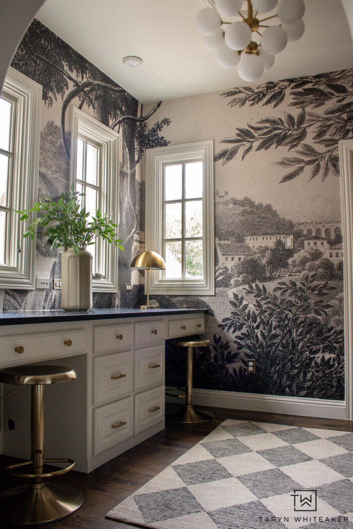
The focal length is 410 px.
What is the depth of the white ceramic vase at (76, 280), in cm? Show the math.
Endpoints: (72, 249), (71, 310)
Physical size ≈ 38.3 cm
Size in pixels = √((72 − 71)² + (310 − 249)²) = 61 px
Depth = focal length × physical size ÷ size in pixels = 410 × 38.3 ÷ 61 = 257.4 cm
